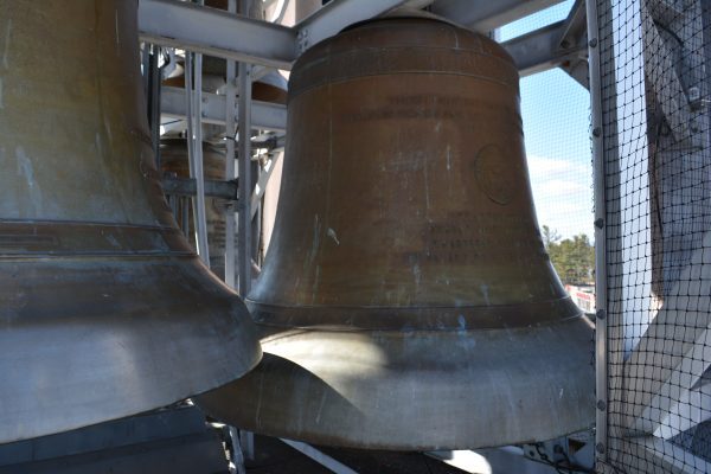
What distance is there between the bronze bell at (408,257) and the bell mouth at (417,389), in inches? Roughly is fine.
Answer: It comes to 19 in.
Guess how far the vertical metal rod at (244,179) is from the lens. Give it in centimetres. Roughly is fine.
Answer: Around 438 cm.
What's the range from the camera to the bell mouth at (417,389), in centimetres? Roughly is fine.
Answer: It's roughly 281 cm from the lens.
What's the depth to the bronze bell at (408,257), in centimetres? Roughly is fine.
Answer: 309 cm, roughly.
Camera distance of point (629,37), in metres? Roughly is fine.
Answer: 2.89 m or so.
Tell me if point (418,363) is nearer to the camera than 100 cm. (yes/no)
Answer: no
